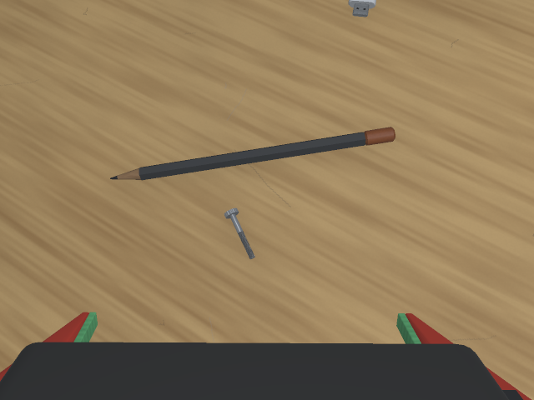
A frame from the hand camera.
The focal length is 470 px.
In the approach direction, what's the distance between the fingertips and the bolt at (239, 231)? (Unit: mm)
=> 74 millimeters
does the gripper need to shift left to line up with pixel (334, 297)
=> no
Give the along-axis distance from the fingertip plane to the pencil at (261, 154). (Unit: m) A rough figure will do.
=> 0.10 meters
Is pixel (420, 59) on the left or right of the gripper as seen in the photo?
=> right
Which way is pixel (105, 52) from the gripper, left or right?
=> left
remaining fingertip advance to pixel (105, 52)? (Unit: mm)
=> 153 millimeters
